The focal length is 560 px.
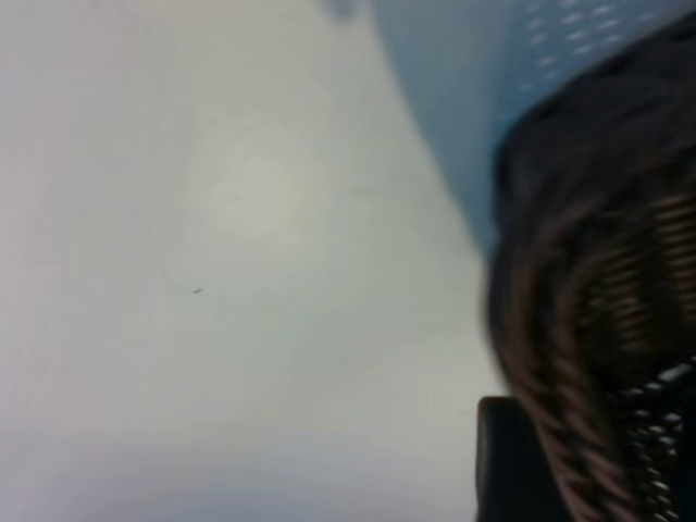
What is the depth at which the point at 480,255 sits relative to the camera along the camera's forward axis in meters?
0.23

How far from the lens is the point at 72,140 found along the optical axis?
182 mm

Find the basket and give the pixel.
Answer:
(566, 327)

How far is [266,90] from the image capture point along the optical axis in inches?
7.26

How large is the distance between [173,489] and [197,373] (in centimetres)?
8.1

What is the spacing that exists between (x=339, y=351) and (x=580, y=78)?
14.6cm

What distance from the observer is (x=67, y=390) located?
0.782 ft

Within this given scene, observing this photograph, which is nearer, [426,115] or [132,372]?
[426,115]

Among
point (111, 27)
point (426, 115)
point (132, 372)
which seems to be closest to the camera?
point (111, 27)

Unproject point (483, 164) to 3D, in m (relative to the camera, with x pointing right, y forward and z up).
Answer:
(0.049, 0.213, 0.031)

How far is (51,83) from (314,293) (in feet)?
0.39

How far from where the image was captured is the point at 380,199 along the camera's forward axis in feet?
0.70

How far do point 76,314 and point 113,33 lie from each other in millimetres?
109

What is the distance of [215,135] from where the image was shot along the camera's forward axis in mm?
189

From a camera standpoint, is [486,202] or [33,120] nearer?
[33,120]

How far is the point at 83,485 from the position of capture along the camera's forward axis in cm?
26.8

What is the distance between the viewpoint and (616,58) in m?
0.20

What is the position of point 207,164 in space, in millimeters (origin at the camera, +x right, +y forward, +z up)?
(-51, 194, 28)
